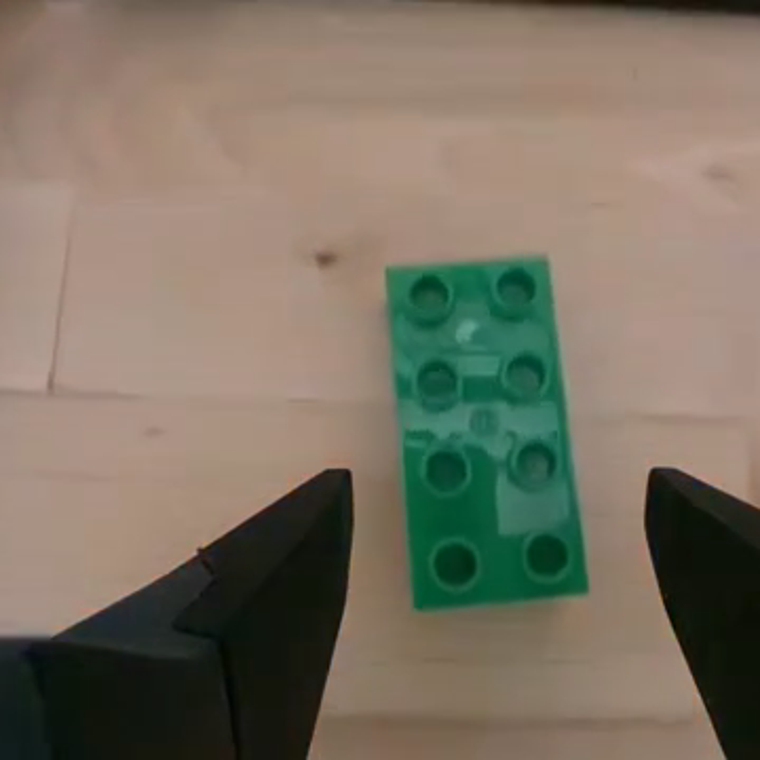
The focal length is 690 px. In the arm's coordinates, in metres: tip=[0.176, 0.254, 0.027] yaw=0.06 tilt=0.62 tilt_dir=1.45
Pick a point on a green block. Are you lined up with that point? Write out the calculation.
Green block: at (476, 429)
Going straight down, the gripper lands at: (471, 514)
Gap right in the picture ≈ 0.001 m
Gap up in the picture ≈ 0.016 m
Picture right, in the arm's axes = (cos(yaw), sin(yaw)) = (cos(0.06), sin(0.06)) = (0.998, 0.060)
Picture up, in the arm's axes = (-sin(yaw), cos(yaw)) = (-0.060, 0.998)
Move = gap right · picture right + gap up · picture up = 0.001 · (0.998, 0.060) + 0.016 · (-0.060, 0.998) = (0.000, 0.016) m
New position = tip + move = (0.176, 0.254) + (0.000, 0.016) = (0.176, 0.270) m
Distance to move = √(0.000² + 0.016²) = 0.016 m
Lined up (within 0.02 m)? 0.016 < 0.02, so yes
